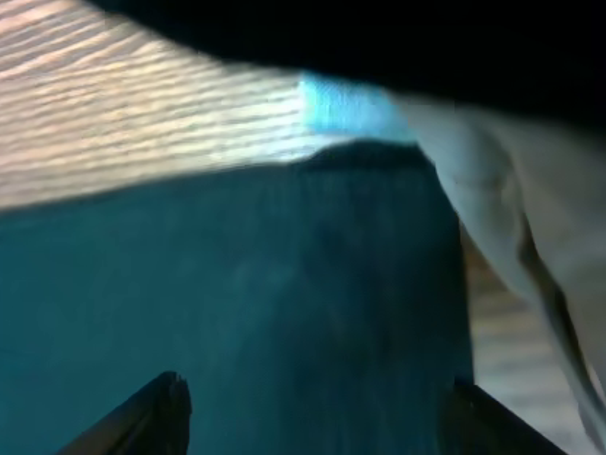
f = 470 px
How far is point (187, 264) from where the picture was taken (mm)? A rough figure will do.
about 149 mm
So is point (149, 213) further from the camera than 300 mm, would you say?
nope
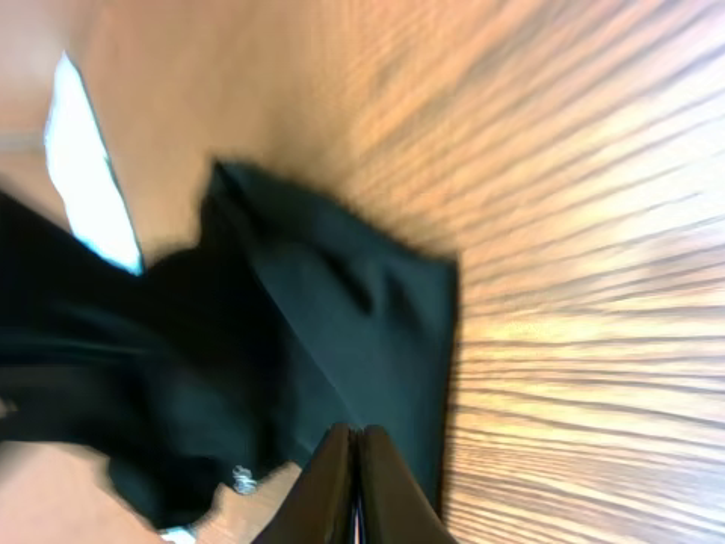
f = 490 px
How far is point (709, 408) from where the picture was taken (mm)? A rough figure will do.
about 153 mm
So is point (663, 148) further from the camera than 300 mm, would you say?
nope
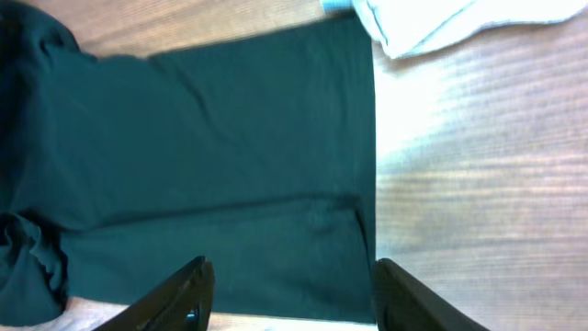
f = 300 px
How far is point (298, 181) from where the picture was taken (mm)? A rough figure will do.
about 316 mm
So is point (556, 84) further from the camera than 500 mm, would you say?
nope
